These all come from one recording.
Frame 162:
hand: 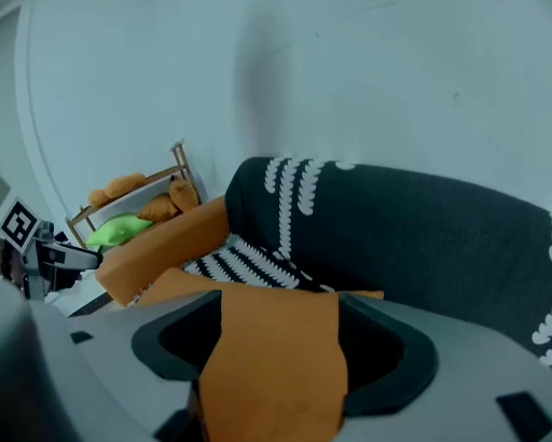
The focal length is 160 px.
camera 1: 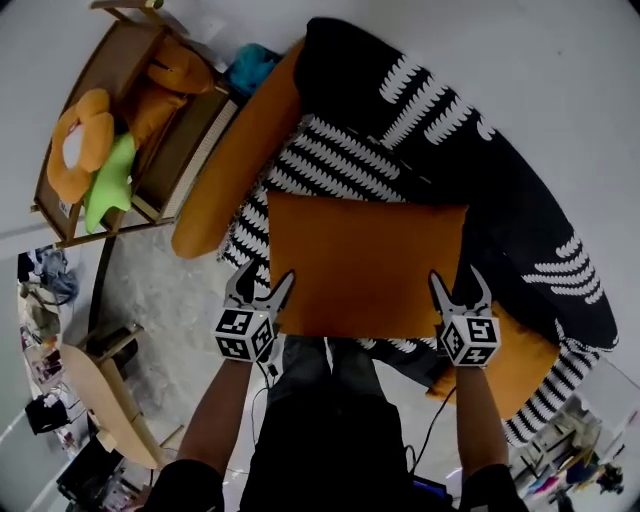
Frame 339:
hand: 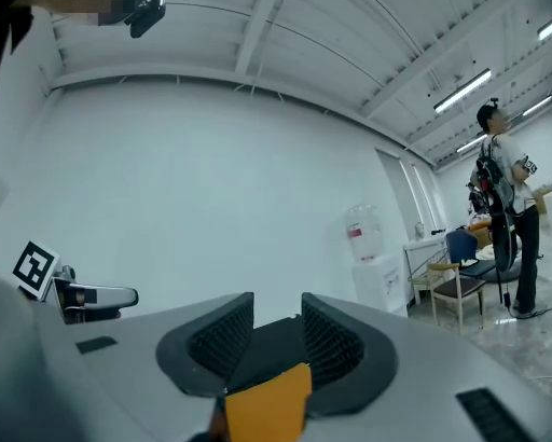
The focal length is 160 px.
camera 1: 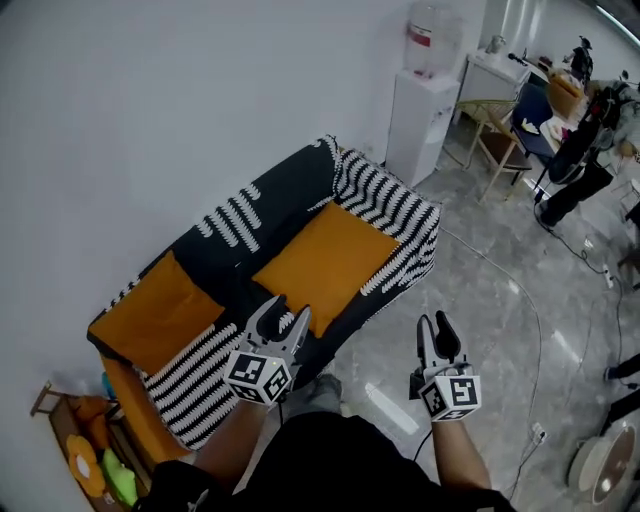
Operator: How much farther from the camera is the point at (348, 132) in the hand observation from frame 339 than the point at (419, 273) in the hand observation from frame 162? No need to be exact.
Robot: 1865 mm.
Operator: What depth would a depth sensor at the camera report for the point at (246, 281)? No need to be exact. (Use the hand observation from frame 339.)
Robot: Approx. 936 mm.
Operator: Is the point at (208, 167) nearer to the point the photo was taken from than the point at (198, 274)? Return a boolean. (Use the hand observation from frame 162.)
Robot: False
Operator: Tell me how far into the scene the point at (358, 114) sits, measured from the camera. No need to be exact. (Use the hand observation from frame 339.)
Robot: Approx. 1986 mm.
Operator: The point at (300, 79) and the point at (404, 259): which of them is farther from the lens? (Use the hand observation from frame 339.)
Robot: The point at (404, 259).
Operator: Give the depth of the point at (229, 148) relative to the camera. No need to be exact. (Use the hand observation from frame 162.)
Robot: Approx. 653 mm.
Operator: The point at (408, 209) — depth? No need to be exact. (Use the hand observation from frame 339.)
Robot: Approx. 2353 mm.
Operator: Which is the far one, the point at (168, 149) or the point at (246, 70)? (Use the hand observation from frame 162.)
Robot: The point at (168, 149).
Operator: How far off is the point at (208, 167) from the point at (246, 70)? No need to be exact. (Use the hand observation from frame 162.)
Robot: Approx. 659 mm.
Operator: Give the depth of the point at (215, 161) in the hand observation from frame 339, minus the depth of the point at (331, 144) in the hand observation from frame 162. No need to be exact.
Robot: 773 mm.
